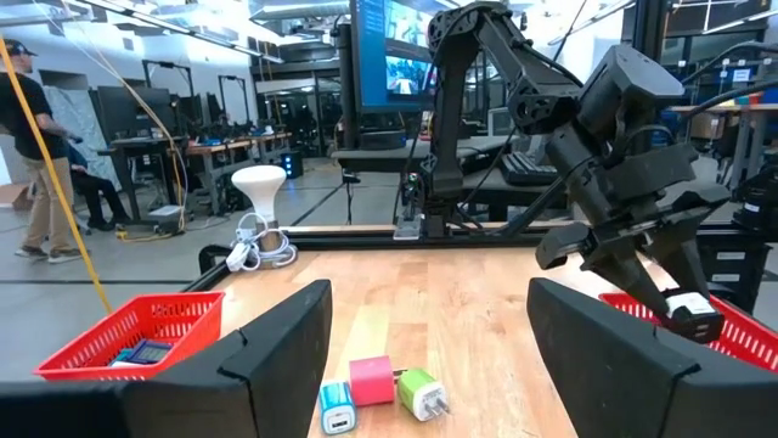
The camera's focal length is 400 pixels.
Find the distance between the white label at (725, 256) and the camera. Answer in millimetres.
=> 706
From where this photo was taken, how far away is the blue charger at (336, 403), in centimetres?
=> 34.0
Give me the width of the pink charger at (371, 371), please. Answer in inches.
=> 1.5
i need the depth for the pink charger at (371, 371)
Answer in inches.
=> 14.4
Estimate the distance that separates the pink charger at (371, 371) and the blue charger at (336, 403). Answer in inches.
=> 1.7
